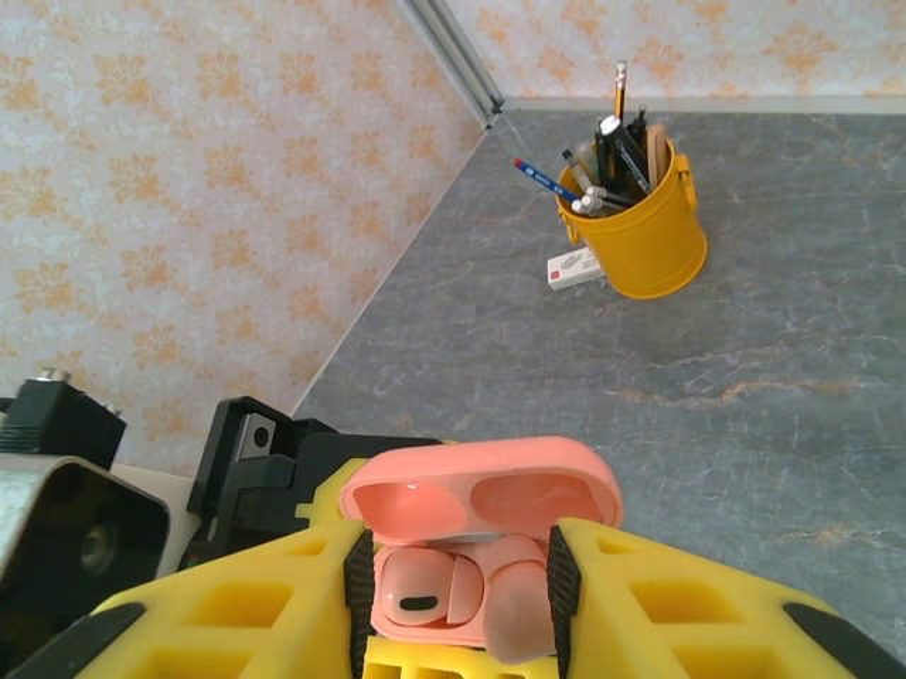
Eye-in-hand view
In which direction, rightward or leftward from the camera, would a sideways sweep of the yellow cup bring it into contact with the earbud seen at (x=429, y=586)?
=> Leftward
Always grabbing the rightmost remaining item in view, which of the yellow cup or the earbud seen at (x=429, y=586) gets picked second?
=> The earbud
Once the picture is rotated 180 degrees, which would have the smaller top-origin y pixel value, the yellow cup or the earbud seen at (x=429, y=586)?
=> The earbud
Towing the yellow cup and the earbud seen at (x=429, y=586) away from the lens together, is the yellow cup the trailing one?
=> No
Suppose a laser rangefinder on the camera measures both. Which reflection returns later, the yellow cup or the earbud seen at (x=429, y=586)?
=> The yellow cup
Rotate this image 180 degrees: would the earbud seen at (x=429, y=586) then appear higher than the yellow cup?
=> Yes
